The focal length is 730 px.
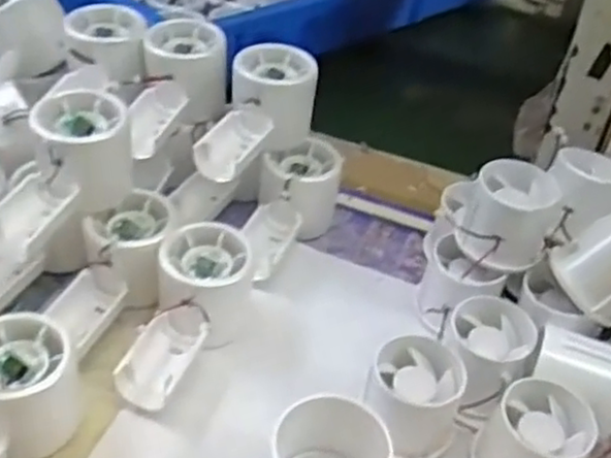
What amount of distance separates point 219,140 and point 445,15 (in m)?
0.548

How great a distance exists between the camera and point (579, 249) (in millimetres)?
443

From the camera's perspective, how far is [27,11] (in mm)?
555

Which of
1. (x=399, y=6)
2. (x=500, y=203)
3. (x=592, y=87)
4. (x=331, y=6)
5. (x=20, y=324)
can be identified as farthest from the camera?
(x=399, y=6)

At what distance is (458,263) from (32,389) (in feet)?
0.885

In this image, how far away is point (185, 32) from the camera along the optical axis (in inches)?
21.60

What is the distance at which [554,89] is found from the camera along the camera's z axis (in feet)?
1.743

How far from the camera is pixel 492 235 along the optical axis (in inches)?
18.05

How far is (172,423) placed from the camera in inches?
16.40

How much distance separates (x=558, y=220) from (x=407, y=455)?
0.186m

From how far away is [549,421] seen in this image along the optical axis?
15.70 inches

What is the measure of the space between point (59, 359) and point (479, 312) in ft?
0.807

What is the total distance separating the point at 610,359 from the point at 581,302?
0.039 m

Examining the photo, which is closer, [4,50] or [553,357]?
[553,357]

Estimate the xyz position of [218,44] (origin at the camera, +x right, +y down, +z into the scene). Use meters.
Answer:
(-0.064, -0.136, 0.540)

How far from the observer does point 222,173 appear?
0.487 metres

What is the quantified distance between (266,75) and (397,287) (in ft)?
0.577

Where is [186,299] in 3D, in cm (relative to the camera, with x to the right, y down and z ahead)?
(-7.1, 4.2, 43.5)

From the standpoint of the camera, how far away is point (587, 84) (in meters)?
0.517

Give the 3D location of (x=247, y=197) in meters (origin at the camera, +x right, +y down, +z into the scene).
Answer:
(-0.045, -0.024, 0.561)

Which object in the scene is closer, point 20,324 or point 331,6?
point 20,324

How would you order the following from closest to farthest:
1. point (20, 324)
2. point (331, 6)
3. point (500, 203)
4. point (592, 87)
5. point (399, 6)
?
point (20, 324)
point (500, 203)
point (592, 87)
point (331, 6)
point (399, 6)
